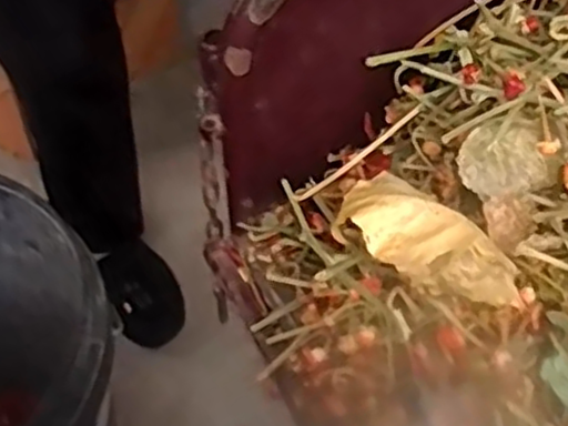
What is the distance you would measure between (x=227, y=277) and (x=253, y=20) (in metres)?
0.196

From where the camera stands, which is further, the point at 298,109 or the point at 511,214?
the point at 298,109

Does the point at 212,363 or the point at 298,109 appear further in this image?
the point at 212,363

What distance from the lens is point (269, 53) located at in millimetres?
449

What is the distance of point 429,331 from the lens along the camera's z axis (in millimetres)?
429

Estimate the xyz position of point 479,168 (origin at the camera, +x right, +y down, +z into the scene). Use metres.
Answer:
(0.109, -0.025, 0.420)

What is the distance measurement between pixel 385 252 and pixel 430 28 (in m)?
0.173

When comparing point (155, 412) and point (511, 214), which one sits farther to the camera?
point (155, 412)

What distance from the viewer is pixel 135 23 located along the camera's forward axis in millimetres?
1159

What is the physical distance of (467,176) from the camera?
0.423 meters

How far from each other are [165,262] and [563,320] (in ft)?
2.190

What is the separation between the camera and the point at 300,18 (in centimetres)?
44.2

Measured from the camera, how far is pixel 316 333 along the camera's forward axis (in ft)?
1.595

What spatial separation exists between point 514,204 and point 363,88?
12.0 centimetres

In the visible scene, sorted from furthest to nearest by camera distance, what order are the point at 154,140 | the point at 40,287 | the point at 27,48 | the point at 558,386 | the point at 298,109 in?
the point at 154,140 → the point at 40,287 → the point at 27,48 → the point at 298,109 → the point at 558,386

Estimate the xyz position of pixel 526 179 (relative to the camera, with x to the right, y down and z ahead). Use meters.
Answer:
(0.133, -0.018, 0.412)

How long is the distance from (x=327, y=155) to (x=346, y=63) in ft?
0.265

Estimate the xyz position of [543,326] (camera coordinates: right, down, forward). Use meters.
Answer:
(0.142, 0.063, 0.418)

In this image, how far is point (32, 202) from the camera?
607 mm

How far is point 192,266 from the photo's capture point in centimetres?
98.4

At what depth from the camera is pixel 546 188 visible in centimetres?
42.4

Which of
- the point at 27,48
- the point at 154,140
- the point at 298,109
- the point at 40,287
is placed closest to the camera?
the point at 298,109

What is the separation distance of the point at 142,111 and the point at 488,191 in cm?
76.7
